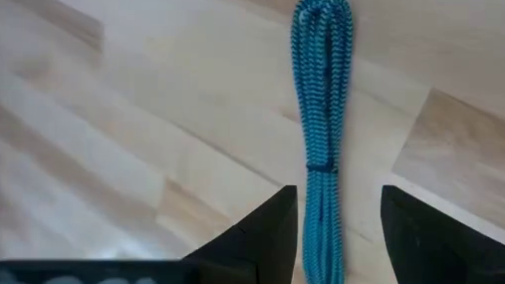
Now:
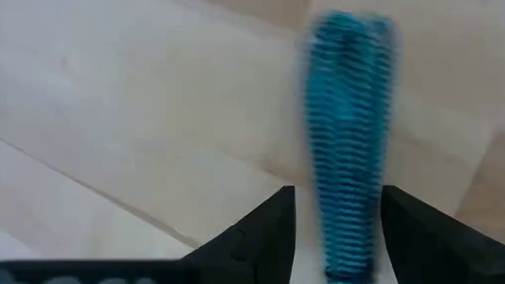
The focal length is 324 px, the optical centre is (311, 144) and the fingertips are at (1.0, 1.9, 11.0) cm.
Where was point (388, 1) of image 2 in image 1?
out of view
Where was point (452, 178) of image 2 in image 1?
[401, 122]
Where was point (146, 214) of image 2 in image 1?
[213, 144]
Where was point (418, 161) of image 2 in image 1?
[378, 110]
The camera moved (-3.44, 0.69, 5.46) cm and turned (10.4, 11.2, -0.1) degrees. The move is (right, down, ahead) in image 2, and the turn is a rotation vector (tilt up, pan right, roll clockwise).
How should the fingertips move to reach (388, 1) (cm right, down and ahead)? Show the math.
Same point in image 1: out of view, so can't triangulate
Depth by eye ≈ 10.5 cm
Right of the camera = (x - centre x) * depth / focal length = (388 - 311) * 10.5 / 324 = 2.5 cm
Down from the camera = (y - centre y) * depth / focal length = (1 - 144) * 10.5 / 324 = -4.6 cm
Offset = (right, down, depth) - fingertips = (2.5, -4.6, 10.5) - (1.0, 1.9, 11.0) = (1.5, -6.5, -0.5) cm
Would closing now pinch that exact spot? no
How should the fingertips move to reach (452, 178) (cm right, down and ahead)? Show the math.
Same point in image 1: (401, 122)
Lens distortion: small
With the camera's turn undone = (401, 122) rotated by (-10.4, -11.2, 0.1) degrees = (336, 181)
Shift in x = 336 - 452 = -116 px
Pixels from centre = 336 - 311 = 25 px
Depth = (focal length * move right - pixels from centre * move ahead) / shift = (324 * (-3.44) - 25 * 5.46) / (-116) = (-1114.56 - 136.5) / (-116) = -1251.06 / (-116) = 10.8 cm
Right of the camera = (x - centre x) * depth / focal length = (452 - 311) * 10.8 / 324 = 4.7 cm
Down from the camera = (y - centre y) * depth / focal length = (178 - 144) * 10.8 / 324 = 1.1 cm
Offset = (right, down, depth) - fingertips = (4.7, 1.1, 10.8) - (1.0, 1.9, 11.0) = (3.7, -0.8, -0.2) cm
Would closing now pinch that exact spot? maybe
